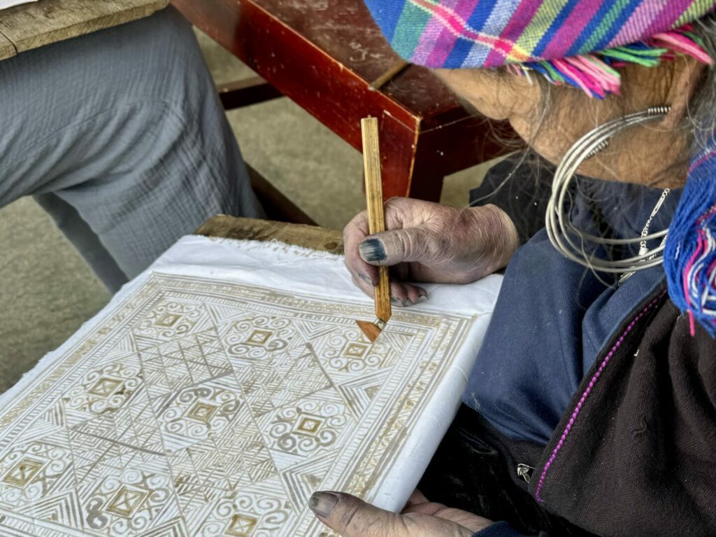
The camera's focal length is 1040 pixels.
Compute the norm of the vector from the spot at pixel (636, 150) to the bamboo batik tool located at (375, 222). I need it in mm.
roughly 230 millimetres
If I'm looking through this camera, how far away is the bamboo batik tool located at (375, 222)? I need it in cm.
roughly 75.4 centimetres
